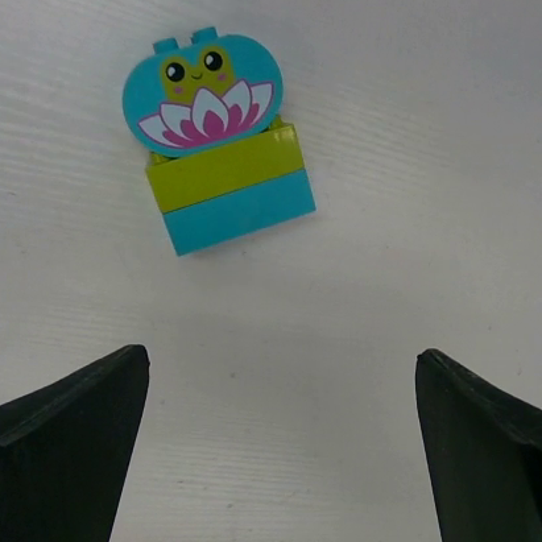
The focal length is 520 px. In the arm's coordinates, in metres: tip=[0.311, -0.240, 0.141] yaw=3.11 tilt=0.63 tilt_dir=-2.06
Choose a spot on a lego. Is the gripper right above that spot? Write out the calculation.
Lego: at (227, 176)
Where the gripper would land: (214, 262)
Offset right in the picture ≈ 0.002 m
Offset up in the picture ≈ 0.044 m
Picture right, in the arm's axes = (cos(yaw), sin(yaw)) = (cos(3.11), sin(3.11)) = (-1.000, 0.032)
Picture up, in the arm's axes = (-sin(yaw), cos(yaw)) = (-0.032, -1.000)
Move = offset right × picture right + offset up × picture up = 0.002 × (-1.000, 0.032) + 0.044 × (-0.032, -1.000) = (-0.003, -0.044) m
Goal = tip + move = (0.311, -0.240) + (-0.003, -0.044) = (0.308, -0.284) m
Length of the move = √((-0.003)² + (-0.044)²) = 0.044 m
Lined up (within 0.02 m)? 0.044 ≥ 0.02, so no
